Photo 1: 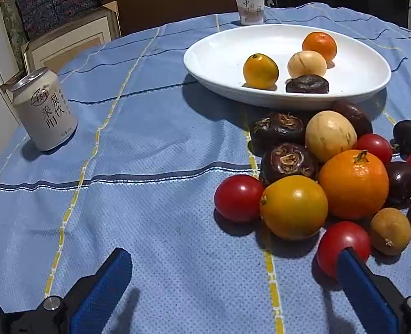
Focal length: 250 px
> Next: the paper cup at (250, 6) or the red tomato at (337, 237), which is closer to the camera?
The red tomato.
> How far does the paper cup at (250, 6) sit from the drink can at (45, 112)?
0.469 metres.
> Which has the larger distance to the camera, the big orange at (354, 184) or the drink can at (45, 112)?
The drink can.
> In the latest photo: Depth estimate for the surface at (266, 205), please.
0.129 metres.
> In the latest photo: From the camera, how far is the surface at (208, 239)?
0.151 metres.
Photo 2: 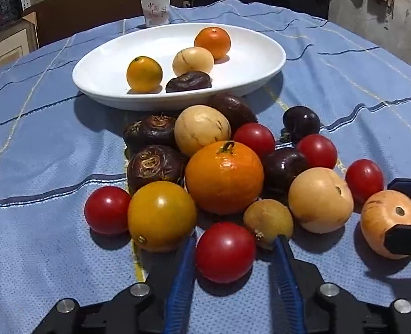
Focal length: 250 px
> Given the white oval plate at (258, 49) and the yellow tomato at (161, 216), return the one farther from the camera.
The white oval plate.
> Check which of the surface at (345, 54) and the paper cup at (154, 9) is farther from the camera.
The paper cup at (154, 9).
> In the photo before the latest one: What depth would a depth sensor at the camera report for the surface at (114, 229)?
0.167 metres.
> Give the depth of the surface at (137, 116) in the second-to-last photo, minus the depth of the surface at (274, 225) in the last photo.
0.155 metres.
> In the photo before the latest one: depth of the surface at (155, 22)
1.206 metres.
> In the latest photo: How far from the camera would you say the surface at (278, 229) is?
0.122 metres.
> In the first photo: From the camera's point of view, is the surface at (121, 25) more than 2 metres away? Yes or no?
No.
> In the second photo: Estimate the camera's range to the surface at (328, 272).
0.119 metres.
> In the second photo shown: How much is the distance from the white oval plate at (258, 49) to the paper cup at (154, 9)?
0.310 metres.
